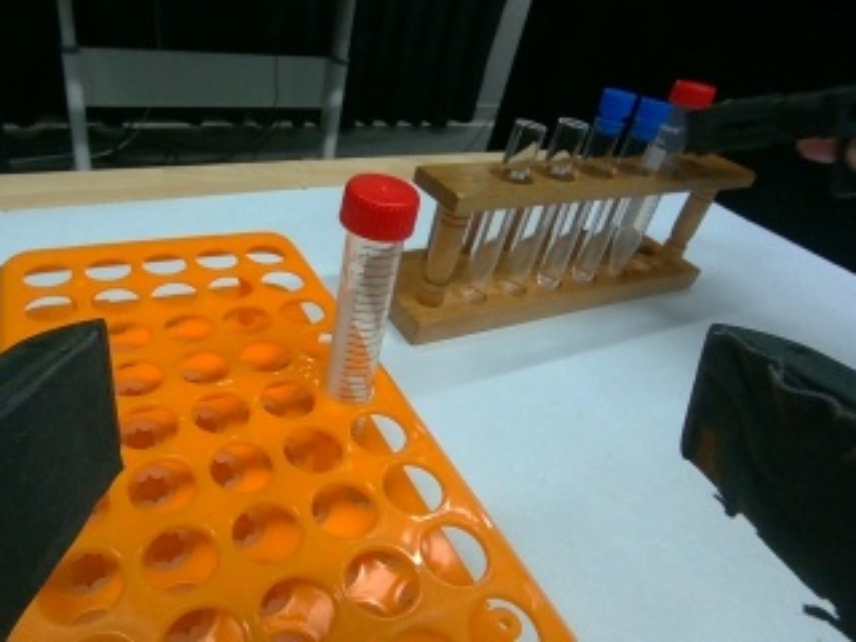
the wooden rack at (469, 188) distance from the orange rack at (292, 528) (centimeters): 17.6
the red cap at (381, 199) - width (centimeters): 2.1
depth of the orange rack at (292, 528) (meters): 0.156
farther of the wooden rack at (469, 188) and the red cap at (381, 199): wooden rack
